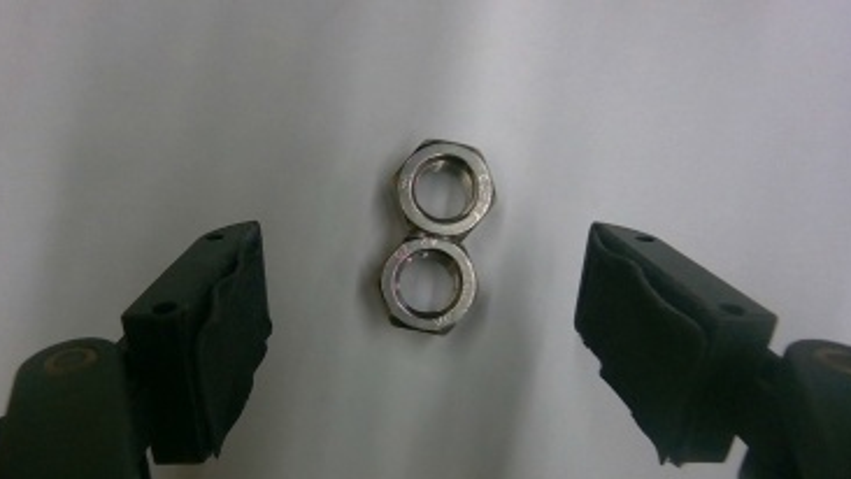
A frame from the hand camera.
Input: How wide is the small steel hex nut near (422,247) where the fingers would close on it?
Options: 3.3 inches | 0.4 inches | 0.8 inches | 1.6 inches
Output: 0.8 inches
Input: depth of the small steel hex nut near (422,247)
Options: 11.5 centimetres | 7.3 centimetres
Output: 11.5 centimetres
